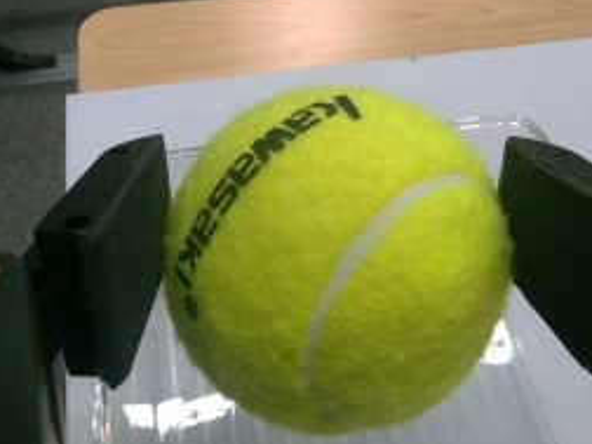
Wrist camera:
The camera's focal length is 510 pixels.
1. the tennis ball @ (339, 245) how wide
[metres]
0.054 metres
